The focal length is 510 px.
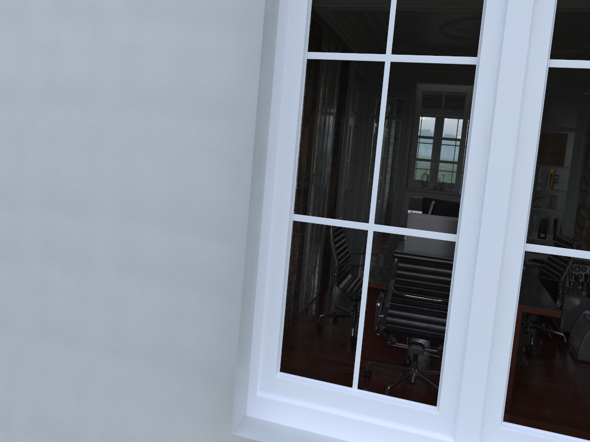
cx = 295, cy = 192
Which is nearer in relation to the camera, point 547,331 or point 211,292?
point 211,292

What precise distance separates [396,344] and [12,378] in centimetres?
239

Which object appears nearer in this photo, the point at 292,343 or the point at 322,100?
the point at 292,343

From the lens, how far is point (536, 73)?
148cm

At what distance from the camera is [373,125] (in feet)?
23.6

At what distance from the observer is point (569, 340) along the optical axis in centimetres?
478

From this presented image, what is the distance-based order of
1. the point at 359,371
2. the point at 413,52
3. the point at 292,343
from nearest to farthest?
1. the point at 359,371
2. the point at 292,343
3. the point at 413,52

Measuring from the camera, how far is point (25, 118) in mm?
2182

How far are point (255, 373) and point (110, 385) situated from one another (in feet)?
2.45

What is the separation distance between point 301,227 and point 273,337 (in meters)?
2.83

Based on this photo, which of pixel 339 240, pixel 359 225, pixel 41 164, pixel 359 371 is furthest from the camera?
pixel 339 240

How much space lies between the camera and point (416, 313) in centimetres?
341

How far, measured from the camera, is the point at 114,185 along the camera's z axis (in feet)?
6.79

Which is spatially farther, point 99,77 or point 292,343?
point 292,343

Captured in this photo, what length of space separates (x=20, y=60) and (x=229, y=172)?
1072 millimetres

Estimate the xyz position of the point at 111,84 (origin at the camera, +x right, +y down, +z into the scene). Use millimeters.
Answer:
(-736, -434, 2046)

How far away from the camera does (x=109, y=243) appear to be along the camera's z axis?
209cm

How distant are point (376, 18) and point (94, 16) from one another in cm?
366

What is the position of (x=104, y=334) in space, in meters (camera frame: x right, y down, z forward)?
(-0.80, 0.59, 2.13)

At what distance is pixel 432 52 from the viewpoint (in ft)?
21.5

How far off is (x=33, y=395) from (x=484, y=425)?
6.18 ft

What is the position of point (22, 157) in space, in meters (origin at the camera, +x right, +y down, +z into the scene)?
(-1.17, -0.15, 2.20)

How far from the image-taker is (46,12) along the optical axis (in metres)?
2.12
